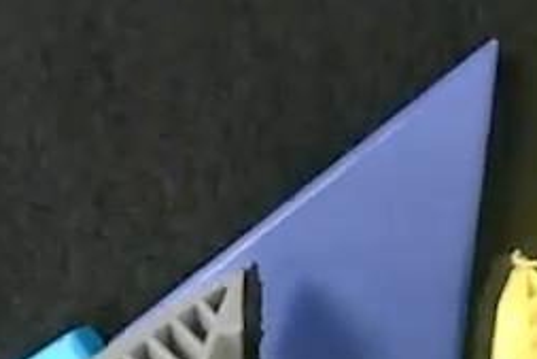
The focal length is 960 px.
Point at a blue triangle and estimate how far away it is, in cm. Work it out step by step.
Position in the image: (380, 264)
Edges: (329, 169), (464, 338)
Span in pixels = sqrt((464 - 329)**2 + (338 - 169)**2) = 216 px
Physical span ~ 2.8 cm
Distance from the camera = focal length * physical span / span in pixels = 960 * 2.8 / 216 = 12.4 cm
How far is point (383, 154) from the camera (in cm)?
12.3
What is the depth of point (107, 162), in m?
0.135
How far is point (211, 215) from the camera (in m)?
0.133
